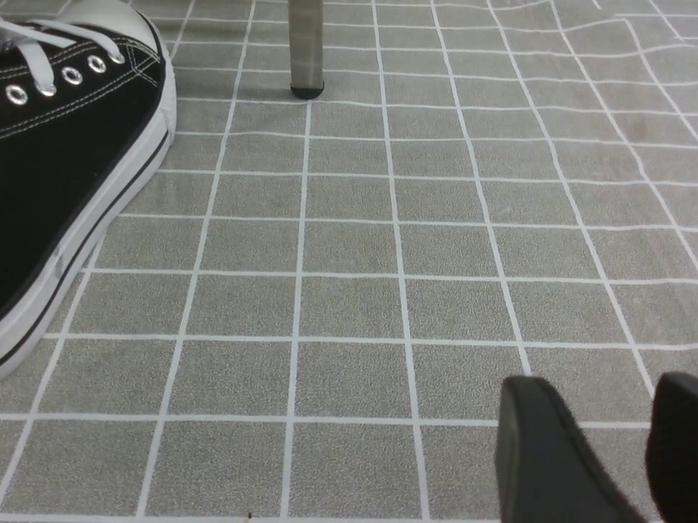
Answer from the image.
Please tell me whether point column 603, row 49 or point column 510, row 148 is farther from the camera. Point column 603, row 49
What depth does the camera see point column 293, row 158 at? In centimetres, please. ~40.7 centimeters
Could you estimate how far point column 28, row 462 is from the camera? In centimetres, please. ~24.9 centimeters
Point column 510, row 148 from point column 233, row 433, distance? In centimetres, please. ~26.1 centimeters
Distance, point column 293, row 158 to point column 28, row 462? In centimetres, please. ~22.9 centimeters
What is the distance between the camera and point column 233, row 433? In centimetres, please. ~26.1 centimeters
